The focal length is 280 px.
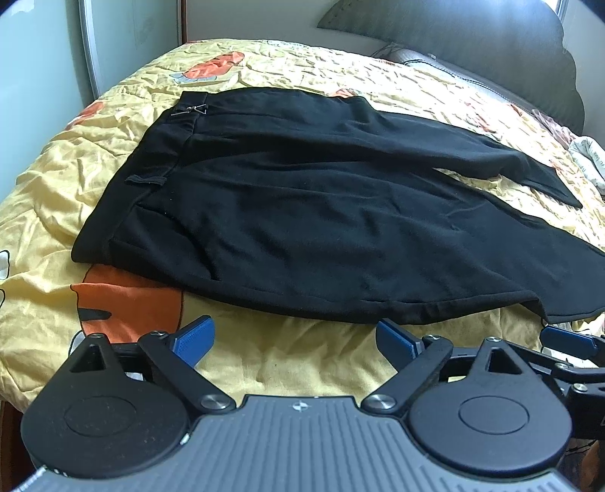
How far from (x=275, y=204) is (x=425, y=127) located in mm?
280

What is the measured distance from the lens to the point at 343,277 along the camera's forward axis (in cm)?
20.9

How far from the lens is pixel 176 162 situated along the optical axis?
268mm

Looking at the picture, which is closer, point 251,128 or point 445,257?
point 445,257

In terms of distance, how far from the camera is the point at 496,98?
809mm

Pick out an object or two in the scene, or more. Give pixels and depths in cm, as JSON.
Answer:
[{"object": "bedspread", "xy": [295, 363], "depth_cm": 17.5}]

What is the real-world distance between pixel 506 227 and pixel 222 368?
13.30 inches

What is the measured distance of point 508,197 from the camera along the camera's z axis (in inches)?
12.70

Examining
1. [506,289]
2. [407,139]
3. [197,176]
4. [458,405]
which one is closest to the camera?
[458,405]

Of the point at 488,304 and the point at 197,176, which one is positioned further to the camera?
the point at 197,176

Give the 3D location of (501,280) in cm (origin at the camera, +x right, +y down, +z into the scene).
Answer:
(18.5, 2.5, 20.8)

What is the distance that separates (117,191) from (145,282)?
0.360ft

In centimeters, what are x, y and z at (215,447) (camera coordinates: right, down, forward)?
(-1.7, 3.9, 4.5)

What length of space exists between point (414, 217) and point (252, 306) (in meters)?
0.179

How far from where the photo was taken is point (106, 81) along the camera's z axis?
69.1 centimetres

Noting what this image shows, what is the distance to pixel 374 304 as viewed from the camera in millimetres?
192

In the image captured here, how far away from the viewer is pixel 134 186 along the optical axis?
9.50 inches

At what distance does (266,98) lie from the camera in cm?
35.7
